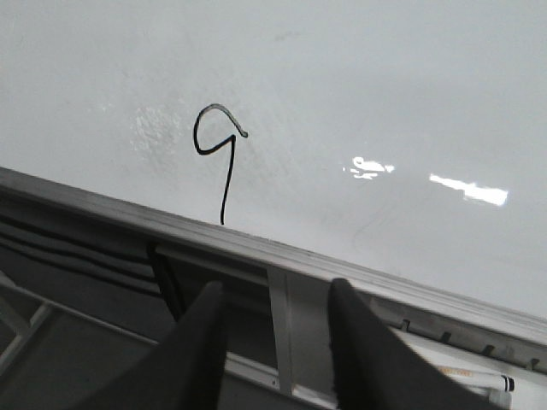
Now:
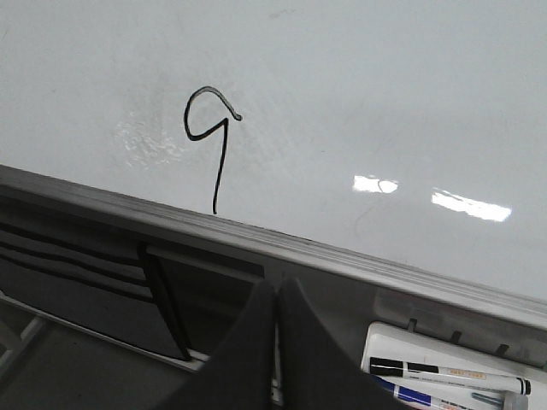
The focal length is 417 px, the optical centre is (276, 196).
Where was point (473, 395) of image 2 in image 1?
hidden
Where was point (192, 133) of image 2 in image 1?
[201, 148]
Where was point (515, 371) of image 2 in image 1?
[500, 369]
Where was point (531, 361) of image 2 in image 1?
[515, 360]
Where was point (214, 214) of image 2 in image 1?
[221, 225]
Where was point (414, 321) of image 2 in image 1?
[408, 322]
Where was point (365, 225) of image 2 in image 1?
[363, 239]
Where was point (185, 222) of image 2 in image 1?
[194, 231]
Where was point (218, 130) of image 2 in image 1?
[225, 146]
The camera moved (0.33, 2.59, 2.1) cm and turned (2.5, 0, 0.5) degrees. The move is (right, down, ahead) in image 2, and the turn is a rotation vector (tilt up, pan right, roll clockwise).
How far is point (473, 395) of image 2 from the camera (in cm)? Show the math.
Match in image 1: hidden, so can't triangulate
Estimated depth ~ 39.0 cm
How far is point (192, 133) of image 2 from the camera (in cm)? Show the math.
Match in image 1: (201, 148)
Lens distortion: small
Without the rotation = (201, 148) rotated by (-2.5, 0, -0.5) degrees = (201, 167)
Shift in y = 167 - 133 = 34 px
Pixels from centre = 167 - 196 = -29 px
Depth = (focal length * move down - pixels from centre * move ahead) / shift = (417 * 2.59 - (-29) * 2.1) / 34 = (1080.03 - (-60.9)) / 34 = 1140.93 / 34 = 33.6 cm
